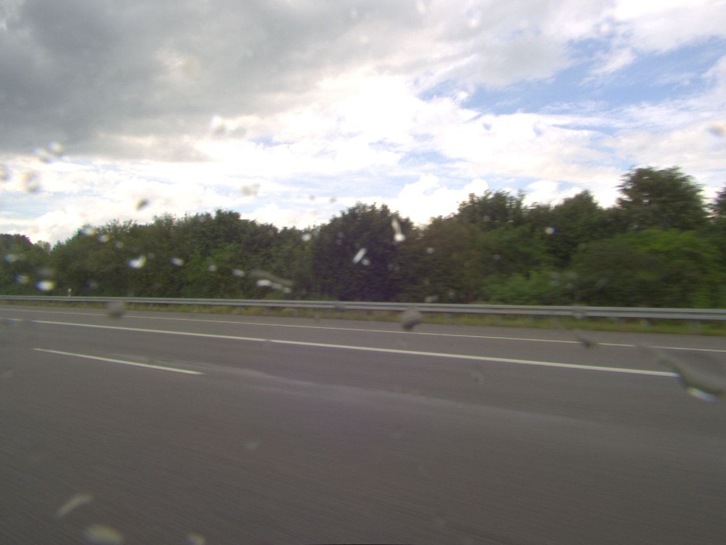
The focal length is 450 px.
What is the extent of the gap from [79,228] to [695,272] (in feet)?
255

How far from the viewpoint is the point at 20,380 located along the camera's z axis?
700cm

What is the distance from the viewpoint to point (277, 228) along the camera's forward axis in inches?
1707

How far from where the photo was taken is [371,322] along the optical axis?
18085mm

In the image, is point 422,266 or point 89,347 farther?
point 422,266

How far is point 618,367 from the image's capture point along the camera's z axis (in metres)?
8.08

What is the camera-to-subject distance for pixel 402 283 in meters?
29.7

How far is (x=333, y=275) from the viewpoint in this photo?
32.5 m

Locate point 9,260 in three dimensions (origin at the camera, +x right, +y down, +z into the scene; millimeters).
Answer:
(-50154, -1581, 62700)

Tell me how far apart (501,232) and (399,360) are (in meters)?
26.4

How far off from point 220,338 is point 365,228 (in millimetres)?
19309

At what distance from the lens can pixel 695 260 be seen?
83.0 ft

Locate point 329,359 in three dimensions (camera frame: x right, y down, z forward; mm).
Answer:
(-674, 1694, 8943)

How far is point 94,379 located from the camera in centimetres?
711

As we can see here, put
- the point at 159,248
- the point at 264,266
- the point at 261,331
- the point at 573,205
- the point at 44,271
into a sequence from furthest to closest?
the point at 44,271 > the point at 159,248 > the point at 264,266 > the point at 573,205 > the point at 261,331

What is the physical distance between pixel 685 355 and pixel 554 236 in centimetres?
2552

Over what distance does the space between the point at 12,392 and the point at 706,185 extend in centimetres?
4008

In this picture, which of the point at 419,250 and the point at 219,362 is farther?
the point at 419,250

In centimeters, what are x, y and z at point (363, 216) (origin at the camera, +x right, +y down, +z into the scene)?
(1, -375, 3143)

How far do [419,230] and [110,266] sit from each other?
31.3m

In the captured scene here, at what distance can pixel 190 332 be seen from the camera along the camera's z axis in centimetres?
1378

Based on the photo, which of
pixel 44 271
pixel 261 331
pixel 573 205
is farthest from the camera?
pixel 44 271

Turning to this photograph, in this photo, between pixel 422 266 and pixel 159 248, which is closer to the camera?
pixel 422 266
